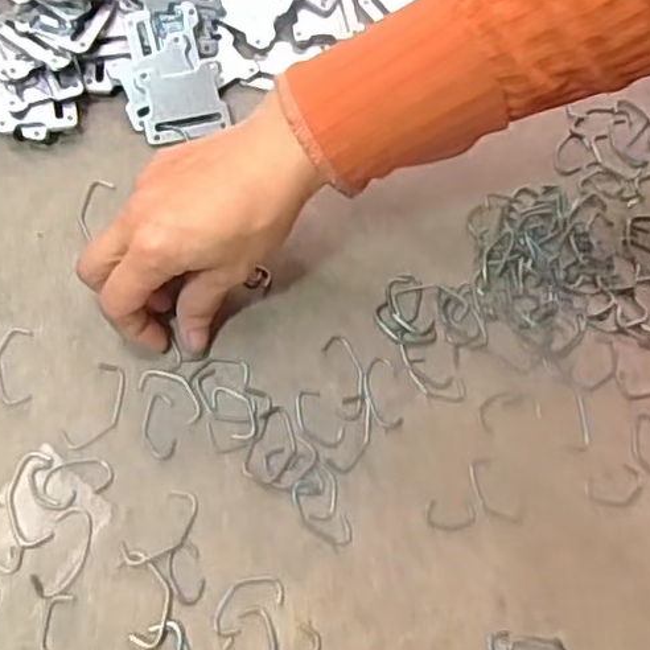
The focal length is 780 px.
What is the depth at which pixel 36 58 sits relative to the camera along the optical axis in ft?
1.334

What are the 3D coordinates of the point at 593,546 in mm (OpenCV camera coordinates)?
(121, 97, 397)

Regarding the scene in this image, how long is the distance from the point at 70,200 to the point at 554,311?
10.49 inches

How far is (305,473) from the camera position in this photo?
1.264 feet

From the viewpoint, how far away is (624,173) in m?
0.472

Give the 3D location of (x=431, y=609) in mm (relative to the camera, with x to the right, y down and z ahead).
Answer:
(44, 120, 376)

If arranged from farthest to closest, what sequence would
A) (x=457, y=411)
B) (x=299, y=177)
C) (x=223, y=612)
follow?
(x=457, y=411)
(x=223, y=612)
(x=299, y=177)

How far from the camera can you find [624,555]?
1.306ft

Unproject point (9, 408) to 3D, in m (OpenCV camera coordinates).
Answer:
(-0.151, 0.039, 0.374)

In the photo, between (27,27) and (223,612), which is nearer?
(223,612)

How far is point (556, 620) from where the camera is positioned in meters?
0.382

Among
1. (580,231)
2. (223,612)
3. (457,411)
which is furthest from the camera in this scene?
(580,231)

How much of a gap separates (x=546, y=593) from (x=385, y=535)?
7.4 centimetres

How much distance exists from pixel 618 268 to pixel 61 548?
1.043 ft

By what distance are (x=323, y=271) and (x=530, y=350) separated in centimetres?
11.4

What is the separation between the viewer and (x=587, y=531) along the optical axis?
15.73 inches

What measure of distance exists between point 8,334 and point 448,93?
243mm

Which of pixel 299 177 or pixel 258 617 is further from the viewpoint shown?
pixel 258 617

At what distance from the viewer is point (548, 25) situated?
11.66 inches

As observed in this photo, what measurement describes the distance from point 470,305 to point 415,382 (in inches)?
2.12

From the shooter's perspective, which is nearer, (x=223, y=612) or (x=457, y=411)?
(x=223, y=612)

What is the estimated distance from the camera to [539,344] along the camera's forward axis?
1.397 feet

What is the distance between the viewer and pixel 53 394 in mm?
380
